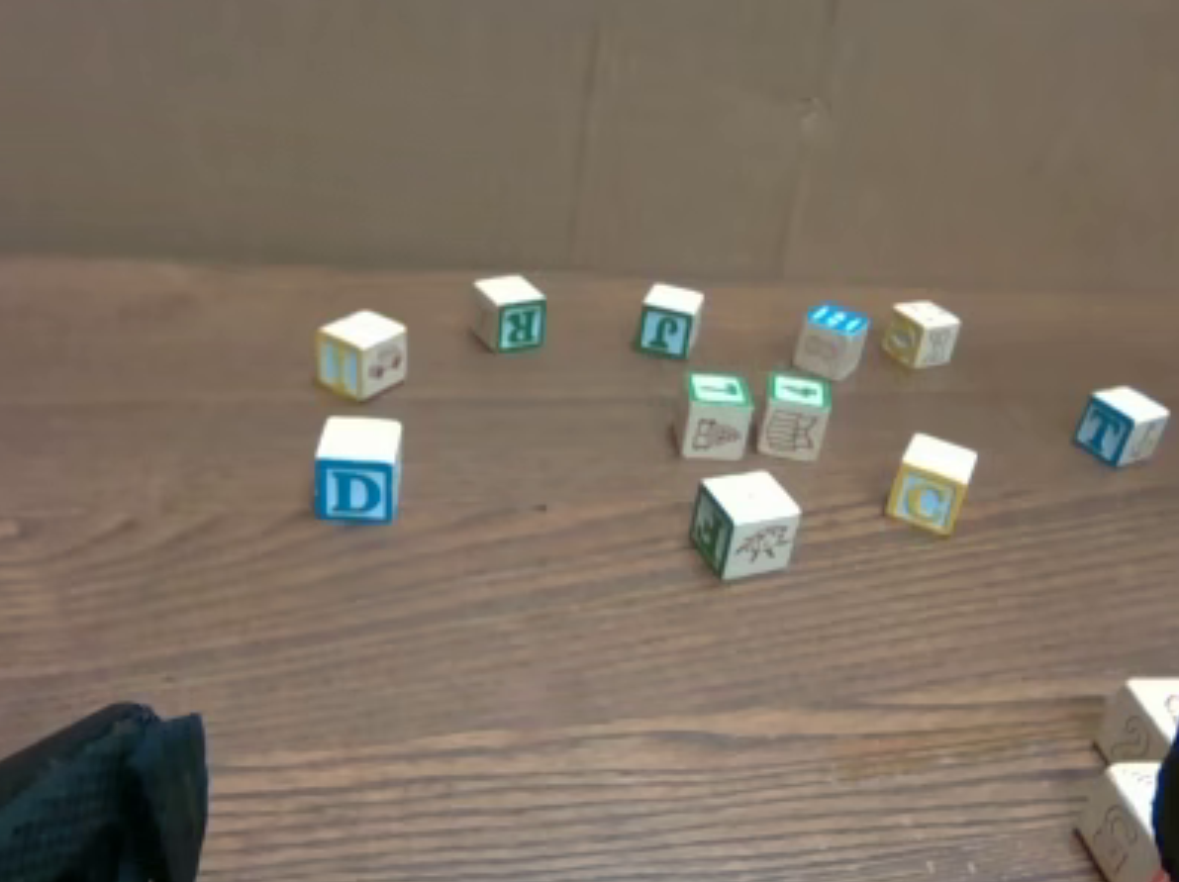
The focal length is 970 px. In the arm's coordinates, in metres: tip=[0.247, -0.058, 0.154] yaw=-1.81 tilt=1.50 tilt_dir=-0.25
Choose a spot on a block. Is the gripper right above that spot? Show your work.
Block: at (743, 533)
Going straight down, the gripper lands: below the picture
Offset right in the picture ≈ 0.061 m
Offset up in the picture ≈ 0.236 m
Picture right, in the arm's axes = (cos(yaw), sin(yaw)) = (cos(-1.81), sin(-1.81)) = (-0.237, -0.972)
Picture up, in the arm's axes = (-sin(yaw), cos(yaw)) = (0.972, -0.237)
Move = offset right × picture right + offset up × picture up = 0.061 × (-0.237, -0.972) + 0.236 × (0.972, -0.237) = (0.215, -0.115) m
Target = tip + move = (0.247, -0.058) + (0.215, -0.115) = (0.462, -0.173) m
Length of the move = √(0.215² + (-0.115)²) = 0.244 m
Lined up (within 0.02 m)? 0.244 ≥ 0.02, so no
